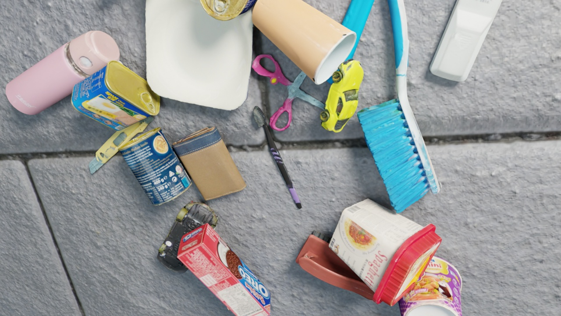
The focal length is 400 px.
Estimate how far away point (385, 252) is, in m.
0.54
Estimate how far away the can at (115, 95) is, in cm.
62.2
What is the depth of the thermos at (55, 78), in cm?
64.8
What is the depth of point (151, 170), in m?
0.63
